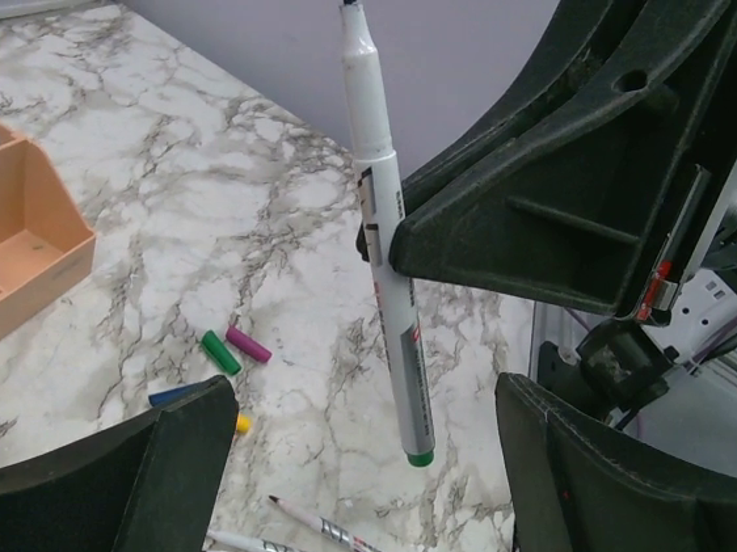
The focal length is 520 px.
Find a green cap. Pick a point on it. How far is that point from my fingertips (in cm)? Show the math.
Where the fingertips would meet: at (364, 385), depth: about 14.9 cm
Green cap: at (210, 341), depth: about 41.7 cm
Ahead = object depth - fingertip depth = 41.7 - 14.9 = 26.8 cm
Right of the fingertips: about -13.8 cm
Down from the fingertips: about -0.2 cm
Distance = sqrt(ahead^2 + right^2 + down^2) = sqrt(26.8^2 + (-13.8)^2 + (-0.2)^2) = 30.1 cm
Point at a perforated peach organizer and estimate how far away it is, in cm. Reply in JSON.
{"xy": [30, 243], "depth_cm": 40.2}
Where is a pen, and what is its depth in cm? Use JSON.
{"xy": [329, 530], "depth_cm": 36.5}
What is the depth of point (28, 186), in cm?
37.8
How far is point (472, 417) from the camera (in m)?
0.522
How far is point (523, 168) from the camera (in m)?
0.132
